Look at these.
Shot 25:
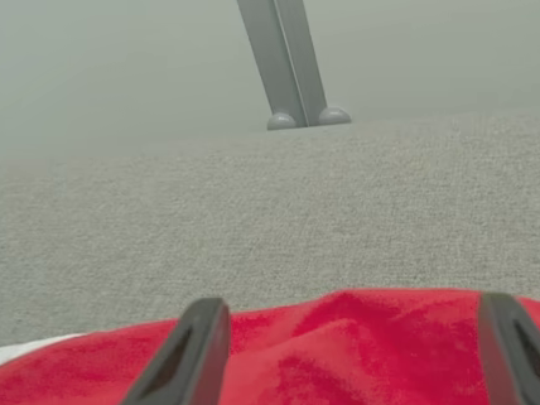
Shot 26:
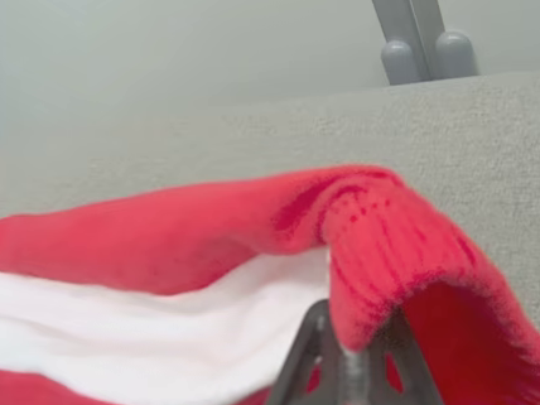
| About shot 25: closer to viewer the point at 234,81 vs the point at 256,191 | point at 256,191 |
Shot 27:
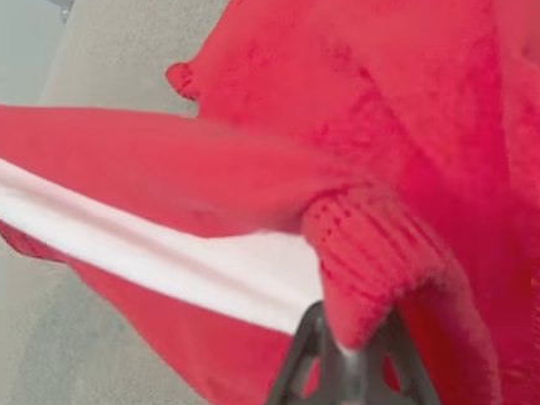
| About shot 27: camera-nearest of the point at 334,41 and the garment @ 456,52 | garment @ 456,52 |
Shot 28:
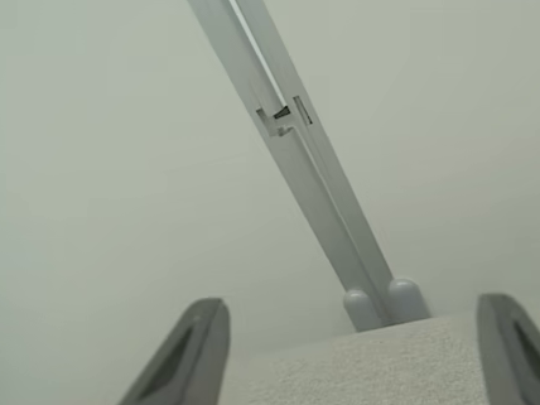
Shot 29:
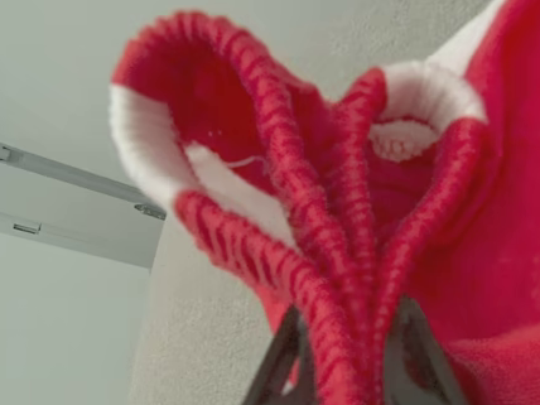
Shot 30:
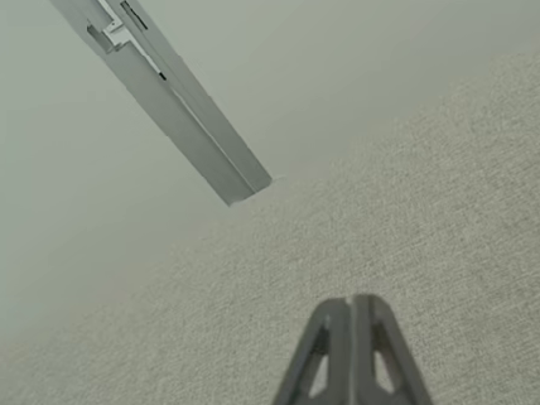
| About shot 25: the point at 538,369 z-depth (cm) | 8.6 |
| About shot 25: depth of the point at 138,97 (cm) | 84.7 |
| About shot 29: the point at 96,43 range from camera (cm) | 95.7 |
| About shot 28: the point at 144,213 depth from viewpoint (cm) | 88.7 |
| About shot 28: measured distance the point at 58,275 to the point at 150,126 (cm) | 34.8 |
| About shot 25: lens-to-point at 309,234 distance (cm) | 32.1 |
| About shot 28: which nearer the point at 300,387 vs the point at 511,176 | point at 300,387 |
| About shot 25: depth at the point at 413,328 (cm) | 18.3 |
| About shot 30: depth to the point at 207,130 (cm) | 78.6 |
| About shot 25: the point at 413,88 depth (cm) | 71.2 |
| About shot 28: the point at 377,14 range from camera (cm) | 64.4 |
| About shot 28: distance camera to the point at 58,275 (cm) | 101.7 |
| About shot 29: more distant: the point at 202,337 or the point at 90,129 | point at 90,129 |
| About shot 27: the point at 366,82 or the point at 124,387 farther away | point at 124,387 |
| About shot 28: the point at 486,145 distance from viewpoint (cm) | 66.1 |
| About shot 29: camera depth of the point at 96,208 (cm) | 128.9 |
